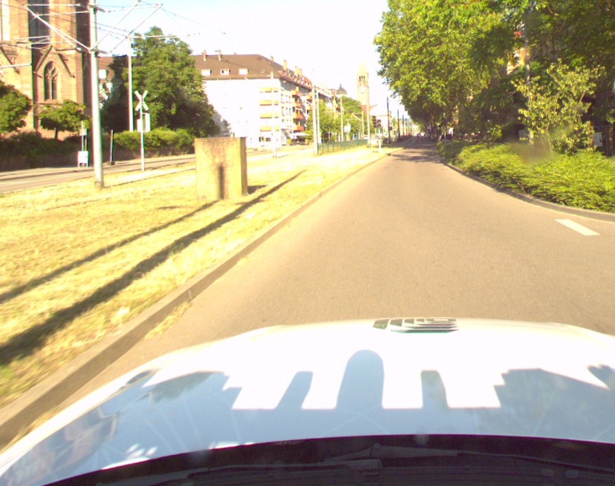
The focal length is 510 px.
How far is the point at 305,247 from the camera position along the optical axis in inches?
292

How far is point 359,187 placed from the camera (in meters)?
16.1

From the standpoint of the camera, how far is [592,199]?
8580mm

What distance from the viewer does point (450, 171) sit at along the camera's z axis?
73.3ft

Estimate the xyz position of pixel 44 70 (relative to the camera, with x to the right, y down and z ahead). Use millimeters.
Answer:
(-25765, -17235, 54387)

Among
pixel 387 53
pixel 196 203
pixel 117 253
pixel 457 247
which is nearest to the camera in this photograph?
pixel 457 247

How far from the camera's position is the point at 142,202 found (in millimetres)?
15963

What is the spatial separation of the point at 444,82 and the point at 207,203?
3394cm

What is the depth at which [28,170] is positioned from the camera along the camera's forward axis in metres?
43.7

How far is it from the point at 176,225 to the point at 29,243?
2.36m

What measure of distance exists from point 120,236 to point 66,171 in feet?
123

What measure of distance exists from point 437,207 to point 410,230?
269cm

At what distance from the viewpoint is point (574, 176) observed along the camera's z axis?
9545 mm

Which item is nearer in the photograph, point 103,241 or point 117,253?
point 117,253

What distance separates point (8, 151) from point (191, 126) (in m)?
41.2

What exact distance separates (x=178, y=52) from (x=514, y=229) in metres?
69.9

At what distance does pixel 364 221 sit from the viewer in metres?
9.37

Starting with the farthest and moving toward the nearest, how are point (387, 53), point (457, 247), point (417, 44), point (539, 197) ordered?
1. point (417, 44)
2. point (387, 53)
3. point (539, 197)
4. point (457, 247)

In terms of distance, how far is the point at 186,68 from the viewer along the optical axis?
7215 cm

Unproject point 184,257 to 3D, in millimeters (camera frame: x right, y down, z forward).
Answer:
(-1457, 122, 6964)

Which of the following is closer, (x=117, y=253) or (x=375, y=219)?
(x=117, y=253)

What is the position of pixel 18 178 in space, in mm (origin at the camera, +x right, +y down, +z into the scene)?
(-17528, -4297, 35798)

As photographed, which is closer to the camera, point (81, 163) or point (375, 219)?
point (375, 219)
